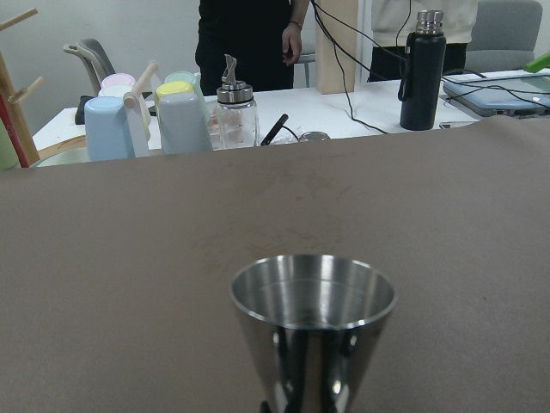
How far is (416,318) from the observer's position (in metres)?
0.265

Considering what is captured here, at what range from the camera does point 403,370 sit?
0.761 feet

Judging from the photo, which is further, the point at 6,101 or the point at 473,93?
the point at 473,93

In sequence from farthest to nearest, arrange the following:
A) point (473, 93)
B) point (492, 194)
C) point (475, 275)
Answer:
point (473, 93) → point (492, 194) → point (475, 275)

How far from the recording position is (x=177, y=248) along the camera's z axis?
0.346 meters

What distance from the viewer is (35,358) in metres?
0.251

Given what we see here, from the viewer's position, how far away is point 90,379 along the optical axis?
9.31 inches

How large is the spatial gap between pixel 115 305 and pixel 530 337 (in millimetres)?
278

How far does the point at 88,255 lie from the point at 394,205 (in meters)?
0.284

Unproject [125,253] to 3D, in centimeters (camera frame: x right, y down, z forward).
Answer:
(-12.8, 3.8, 34.3)

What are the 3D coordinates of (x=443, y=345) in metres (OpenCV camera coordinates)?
(0.103, 0.084, 0.245)

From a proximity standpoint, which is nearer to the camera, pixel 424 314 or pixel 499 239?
pixel 424 314

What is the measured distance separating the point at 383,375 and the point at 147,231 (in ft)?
0.794

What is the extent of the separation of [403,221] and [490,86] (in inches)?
31.99

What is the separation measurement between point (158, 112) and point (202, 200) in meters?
0.213

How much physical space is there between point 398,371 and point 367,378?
0.063 feet

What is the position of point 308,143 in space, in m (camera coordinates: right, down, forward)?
(0.044, -0.088, 0.537)

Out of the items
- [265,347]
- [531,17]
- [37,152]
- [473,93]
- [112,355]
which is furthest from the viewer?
[531,17]

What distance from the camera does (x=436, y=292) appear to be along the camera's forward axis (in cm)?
28.5

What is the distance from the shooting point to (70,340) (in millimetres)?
263

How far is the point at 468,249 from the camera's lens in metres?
0.325

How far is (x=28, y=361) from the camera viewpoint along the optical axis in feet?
0.820

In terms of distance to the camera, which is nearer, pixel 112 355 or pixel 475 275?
pixel 112 355
